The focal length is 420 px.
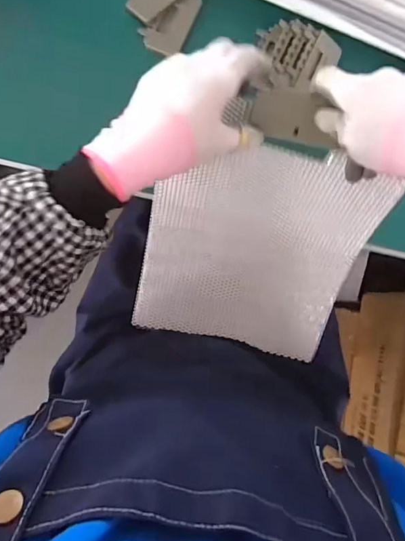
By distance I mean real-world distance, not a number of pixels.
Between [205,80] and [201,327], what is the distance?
1.157 feet

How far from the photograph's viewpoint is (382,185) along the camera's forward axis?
0.44 m

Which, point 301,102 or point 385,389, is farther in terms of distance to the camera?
point 385,389

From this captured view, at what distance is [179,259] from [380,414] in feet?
1.83

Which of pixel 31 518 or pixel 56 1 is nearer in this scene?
pixel 31 518

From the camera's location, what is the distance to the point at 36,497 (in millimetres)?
230

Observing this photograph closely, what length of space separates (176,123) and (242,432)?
0.23 metres

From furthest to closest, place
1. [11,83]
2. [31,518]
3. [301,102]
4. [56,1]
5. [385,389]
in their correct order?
1. [385,389]
2. [11,83]
3. [56,1]
4. [301,102]
5. [31,518]

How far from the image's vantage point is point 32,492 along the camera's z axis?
0.23 meters

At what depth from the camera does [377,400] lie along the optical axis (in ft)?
2.78

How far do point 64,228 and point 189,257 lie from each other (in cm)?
25.7

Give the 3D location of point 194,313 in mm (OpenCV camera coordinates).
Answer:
(-9, 57, 579)

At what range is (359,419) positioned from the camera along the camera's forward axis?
90.2 cm

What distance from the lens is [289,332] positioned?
0.58m

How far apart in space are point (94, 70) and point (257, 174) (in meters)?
0.39

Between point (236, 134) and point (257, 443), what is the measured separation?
0.792ft

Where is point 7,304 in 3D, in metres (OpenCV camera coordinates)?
(-0.145, 0.024, 0.318)

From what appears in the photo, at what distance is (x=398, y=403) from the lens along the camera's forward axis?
77.5cm

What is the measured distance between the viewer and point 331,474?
271 mm

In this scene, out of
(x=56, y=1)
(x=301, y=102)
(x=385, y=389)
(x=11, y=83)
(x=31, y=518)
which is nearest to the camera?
(x=31, y=518)

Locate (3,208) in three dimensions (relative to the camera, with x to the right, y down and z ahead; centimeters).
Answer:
(-15.1, -4.9, 32.1)

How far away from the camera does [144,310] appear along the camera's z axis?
576 mm
